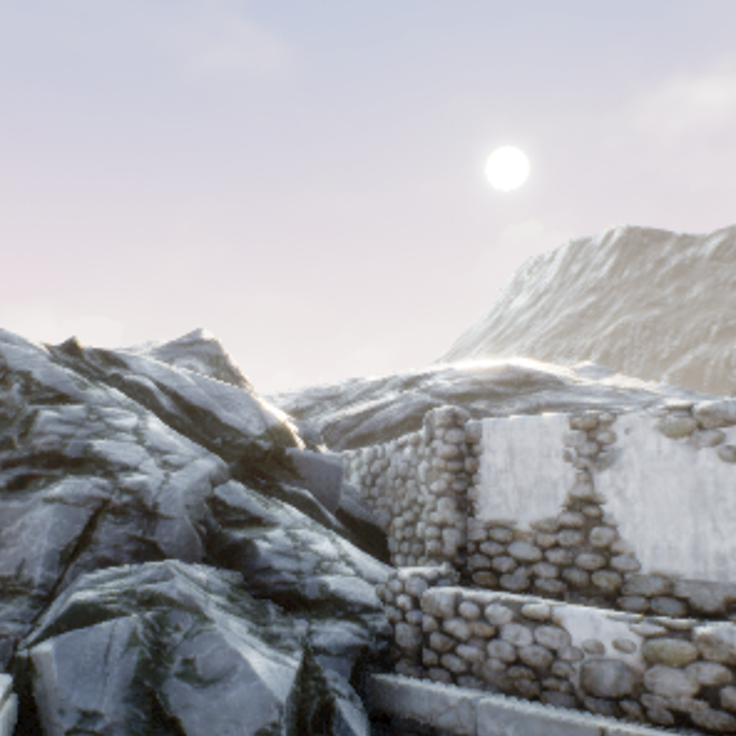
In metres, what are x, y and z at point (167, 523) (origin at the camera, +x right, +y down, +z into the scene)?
(-2.45, 1.92, 9.55)

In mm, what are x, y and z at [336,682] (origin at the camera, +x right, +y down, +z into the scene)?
(-359, 3557, 8836)

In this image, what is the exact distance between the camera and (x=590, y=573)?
867 centimetres

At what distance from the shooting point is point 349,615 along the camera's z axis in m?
9.61

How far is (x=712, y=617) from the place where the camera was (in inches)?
302

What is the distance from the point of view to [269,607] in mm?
9387

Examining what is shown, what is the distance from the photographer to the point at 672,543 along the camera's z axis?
26.5ft

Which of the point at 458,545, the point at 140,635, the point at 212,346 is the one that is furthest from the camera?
the point at 212,346

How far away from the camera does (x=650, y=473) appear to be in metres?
8.33

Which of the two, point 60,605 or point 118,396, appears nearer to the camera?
point 60,605

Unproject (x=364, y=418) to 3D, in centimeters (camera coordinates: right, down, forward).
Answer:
(-12, 138, 2053)

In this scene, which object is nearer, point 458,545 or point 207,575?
point 207,575

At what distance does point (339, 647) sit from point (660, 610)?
11.6 ft

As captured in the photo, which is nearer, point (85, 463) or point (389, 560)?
point (85, 463)

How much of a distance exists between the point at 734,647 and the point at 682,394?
62.9 ft

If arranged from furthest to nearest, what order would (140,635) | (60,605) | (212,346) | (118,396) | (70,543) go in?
(212,346), (118,396), (70,543), (60,605), (140,635)

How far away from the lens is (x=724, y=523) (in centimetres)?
772

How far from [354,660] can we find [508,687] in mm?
1912

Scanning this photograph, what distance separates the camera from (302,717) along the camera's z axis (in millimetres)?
8512

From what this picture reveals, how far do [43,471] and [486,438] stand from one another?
5653 mm

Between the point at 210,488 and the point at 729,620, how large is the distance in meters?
6.30

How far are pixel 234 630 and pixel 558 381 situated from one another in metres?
16.7

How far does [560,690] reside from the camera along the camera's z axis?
7698 mm
